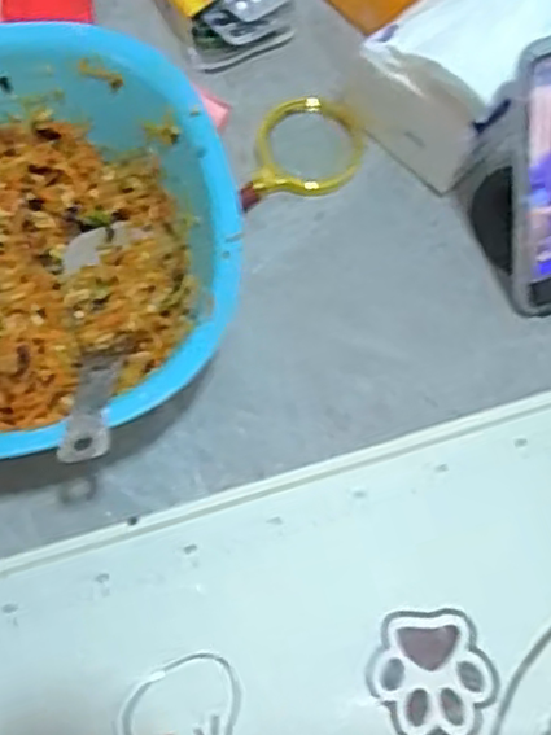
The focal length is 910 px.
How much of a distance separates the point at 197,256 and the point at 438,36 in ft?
0.627

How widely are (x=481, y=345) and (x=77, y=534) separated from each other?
0.264 meters

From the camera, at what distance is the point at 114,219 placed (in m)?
0.556

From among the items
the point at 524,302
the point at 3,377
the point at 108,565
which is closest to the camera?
the point at 3,377

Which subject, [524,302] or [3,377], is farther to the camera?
[524,302]

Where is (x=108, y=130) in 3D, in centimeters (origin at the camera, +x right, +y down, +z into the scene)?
(-10.2, -14.5, 54.7)

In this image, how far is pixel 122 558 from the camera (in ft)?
1.648

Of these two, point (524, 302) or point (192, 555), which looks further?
point (524, 302)

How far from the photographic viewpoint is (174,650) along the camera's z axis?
49.0 cm

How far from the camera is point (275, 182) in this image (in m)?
0.582

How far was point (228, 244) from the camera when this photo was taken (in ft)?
1.521

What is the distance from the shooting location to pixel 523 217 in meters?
0.520

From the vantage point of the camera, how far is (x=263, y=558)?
0.510 m

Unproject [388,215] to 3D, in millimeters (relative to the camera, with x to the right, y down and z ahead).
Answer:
(73, -99, 589)

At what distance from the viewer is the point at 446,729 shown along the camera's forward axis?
48.2 centimetres

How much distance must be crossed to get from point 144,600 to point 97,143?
27.4 cm

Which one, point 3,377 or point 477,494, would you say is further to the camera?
point 477,494

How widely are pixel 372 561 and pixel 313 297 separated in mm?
162

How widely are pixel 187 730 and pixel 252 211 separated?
0.304 metres

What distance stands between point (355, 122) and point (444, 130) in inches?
3.12

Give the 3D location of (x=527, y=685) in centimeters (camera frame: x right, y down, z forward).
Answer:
(13.2, 16.6, 49.5)

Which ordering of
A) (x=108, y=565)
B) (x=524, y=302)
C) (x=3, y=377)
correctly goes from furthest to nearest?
(x=524, y=302) > (x=108, y=565) > (x=3, y=377)

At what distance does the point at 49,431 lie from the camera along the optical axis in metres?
0.425
